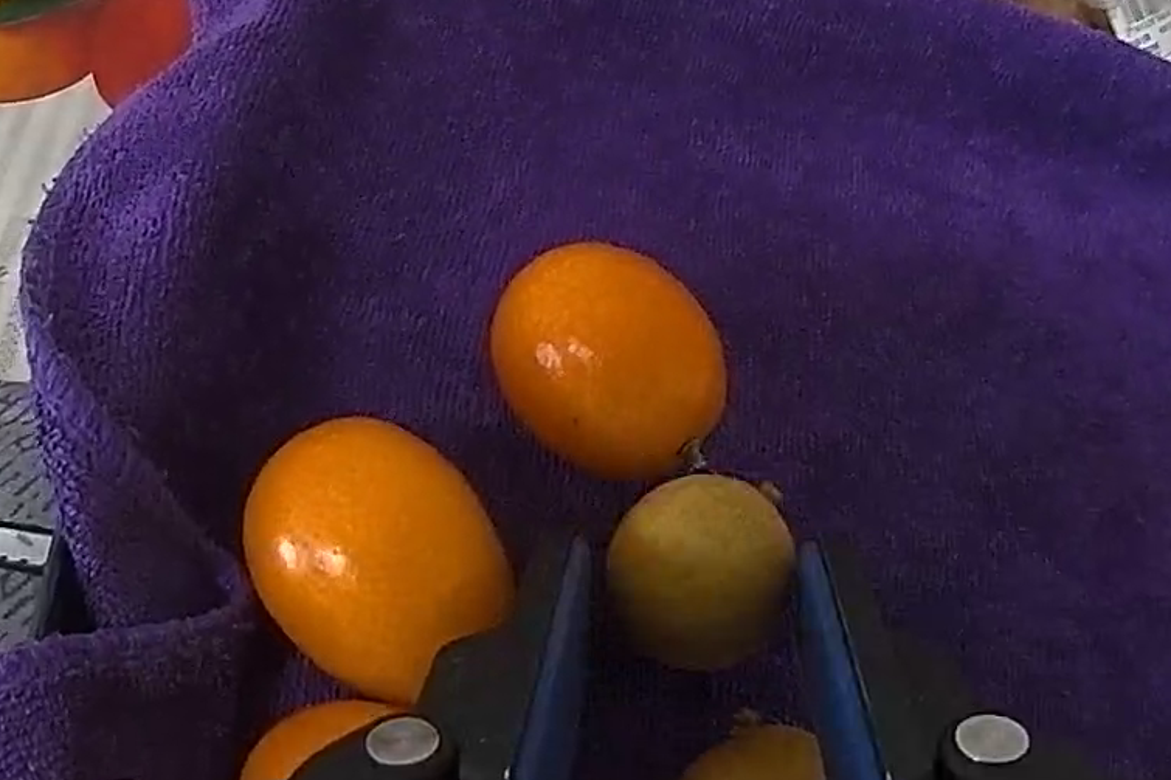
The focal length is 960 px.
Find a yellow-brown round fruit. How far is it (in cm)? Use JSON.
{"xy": [704, 552], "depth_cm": 11.6}
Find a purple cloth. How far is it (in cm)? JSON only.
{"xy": [1022, 286], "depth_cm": 19.3}
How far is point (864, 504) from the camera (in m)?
0.155
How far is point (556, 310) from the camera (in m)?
0.129
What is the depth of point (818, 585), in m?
0.106
